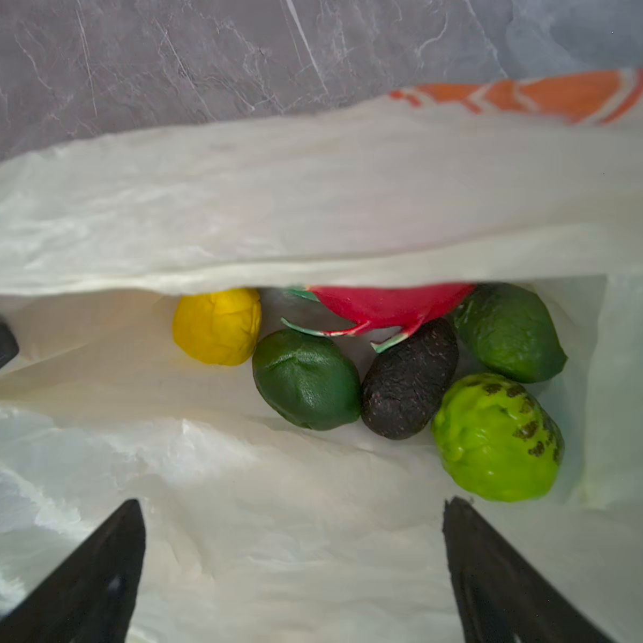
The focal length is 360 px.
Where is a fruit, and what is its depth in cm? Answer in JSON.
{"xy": [306, 379], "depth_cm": 24.8}
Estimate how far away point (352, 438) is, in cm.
27.8
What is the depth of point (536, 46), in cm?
29.7
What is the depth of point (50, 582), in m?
0.067
